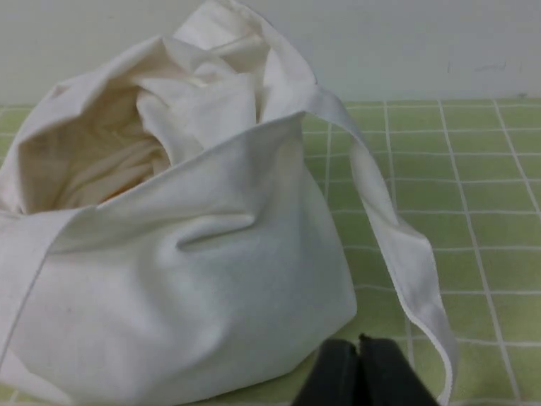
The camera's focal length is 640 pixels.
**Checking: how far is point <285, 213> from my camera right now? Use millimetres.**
266 mm.

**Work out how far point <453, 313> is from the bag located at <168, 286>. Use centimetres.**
15.4 cm.

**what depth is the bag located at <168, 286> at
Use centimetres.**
24.7 cm.

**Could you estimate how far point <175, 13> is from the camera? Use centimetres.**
52.4 cm.

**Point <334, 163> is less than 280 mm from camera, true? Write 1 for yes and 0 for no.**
0

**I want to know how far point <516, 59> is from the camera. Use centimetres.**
50.3 cm.

